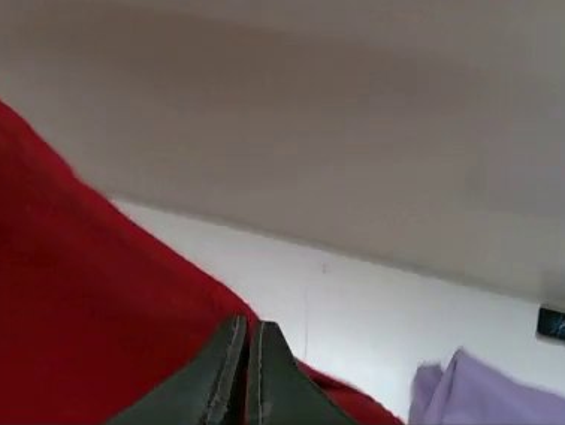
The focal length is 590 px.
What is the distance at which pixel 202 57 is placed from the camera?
41.0cm

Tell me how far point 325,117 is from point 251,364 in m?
0.338

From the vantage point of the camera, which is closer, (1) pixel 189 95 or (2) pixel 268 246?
(1) pixel 189 95

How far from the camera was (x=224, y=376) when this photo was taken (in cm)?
10.4

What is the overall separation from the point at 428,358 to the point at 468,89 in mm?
272

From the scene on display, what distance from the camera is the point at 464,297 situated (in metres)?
0.574

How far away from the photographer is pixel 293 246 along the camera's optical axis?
601 millimetres

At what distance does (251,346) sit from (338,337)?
44.9cm

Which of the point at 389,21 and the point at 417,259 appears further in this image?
the point at 417,259

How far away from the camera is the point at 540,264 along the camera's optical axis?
514 mm

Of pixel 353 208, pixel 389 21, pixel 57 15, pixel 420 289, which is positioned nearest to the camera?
pixel 389 21

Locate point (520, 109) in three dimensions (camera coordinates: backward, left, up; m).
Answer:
(-0.379, -0.151, 0.064)

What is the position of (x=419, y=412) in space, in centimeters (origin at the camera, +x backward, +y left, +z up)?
(-51.1, -12.3, -17.9)

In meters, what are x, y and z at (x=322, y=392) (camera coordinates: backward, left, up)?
(-0.095, -0.007, -0.030)

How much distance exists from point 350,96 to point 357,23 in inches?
2.36

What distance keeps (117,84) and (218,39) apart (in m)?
0.105

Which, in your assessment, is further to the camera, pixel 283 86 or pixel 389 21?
pixel 283 86

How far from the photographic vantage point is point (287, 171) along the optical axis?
0.494m

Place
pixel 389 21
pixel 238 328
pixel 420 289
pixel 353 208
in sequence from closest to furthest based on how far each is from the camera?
pixel 238 328 < pixel 389 21 < pixel 353 208 < pixel 420 289

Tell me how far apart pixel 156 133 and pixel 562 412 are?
0.422 meters

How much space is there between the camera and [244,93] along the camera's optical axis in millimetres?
430

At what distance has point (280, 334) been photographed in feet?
0.414

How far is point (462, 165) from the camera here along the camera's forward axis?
434 millimetres
